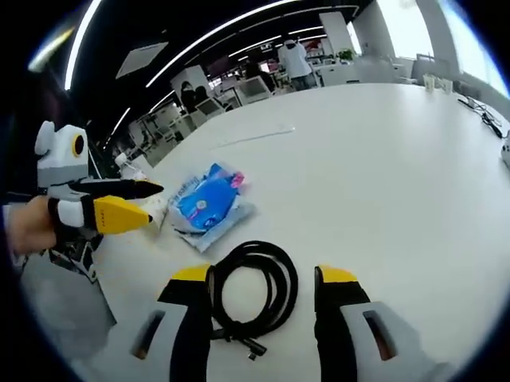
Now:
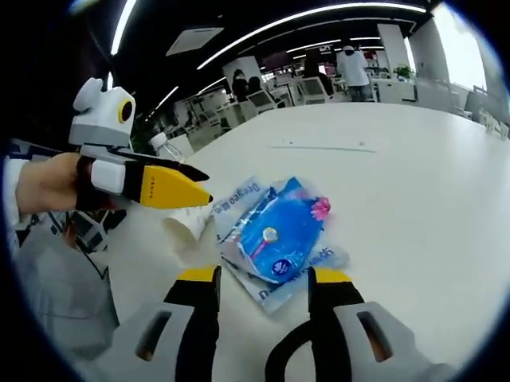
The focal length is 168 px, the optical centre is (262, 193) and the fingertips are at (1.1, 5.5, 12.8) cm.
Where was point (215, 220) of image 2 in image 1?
[169, 209]
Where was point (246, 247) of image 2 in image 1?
[185, 214]
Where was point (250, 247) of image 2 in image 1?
[187, 213]
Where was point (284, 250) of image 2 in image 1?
[211, 212]
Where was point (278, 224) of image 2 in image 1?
[206, 196]
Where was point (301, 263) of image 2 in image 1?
[222, 217]
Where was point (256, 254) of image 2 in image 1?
[192, 217]
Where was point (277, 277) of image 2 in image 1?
[206, 228]
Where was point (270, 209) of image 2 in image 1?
[200, 188]
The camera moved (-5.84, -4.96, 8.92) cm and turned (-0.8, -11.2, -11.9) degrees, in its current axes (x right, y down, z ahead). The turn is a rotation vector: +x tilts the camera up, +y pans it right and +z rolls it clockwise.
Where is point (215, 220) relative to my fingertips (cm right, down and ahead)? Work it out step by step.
Match in image 1: (169, 209)
Lens distortion: noticeable, but triangulation still works here
With the camera's turn undone = (169, 209) rotated by (0.8, 11.2, 11.9) degrees = (207, 191)
Shift in y = 191 - 220 = -29 px
Pixels from centre = 191 - 193 = -2 px
Depth = (focal length * move down - pixels from centre * move ahead) / shift = (168 * (-4.96) - (-2) * 8.92) / (-29) = (-833.28 - (-17.84)) / (-29) = -815.44 / (-29) = 28.1 cm
Right of the camera: about -8.2 cm
Down from the camera: about 4.6 cm
Offset = (right, down, depth) - fingertips = (-8.2, 4.6, 28.1) - (1.1, 5.5, 12.8) = (-9.3, -0.9, 15.3) cm
Between the fingers? no
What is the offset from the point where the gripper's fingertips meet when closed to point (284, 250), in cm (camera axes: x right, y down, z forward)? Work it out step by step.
Match in image 1: (211, 212)
Lens distortion: small
With the camera's turn undone = (211, 212) rotated by (0.8, 11.2, 11.9) degrees = (243, 202)
Shift in y = 202 - 250 = -48 px
Pixels from centre = 202 - 193 = 9 px
Depth = (focal length * move down - pixels from centre * move ahead) / shift = (168 * (-4.96) - 9 * 8.92) / (-48) = (-833.28 - 80.28) / (-48) = -913.56 / (-48) = 19.0 cm
Right of the camera: about 2.6 cm
Down from the camera: about 6.7 cm
Offset = (right, down, depth) - fingertips = (2.6, 6.7, 19.0) - (1.1, 5.5, 12.8) = (1.5, 1.2, 6.2) cm
Between the fingers? no
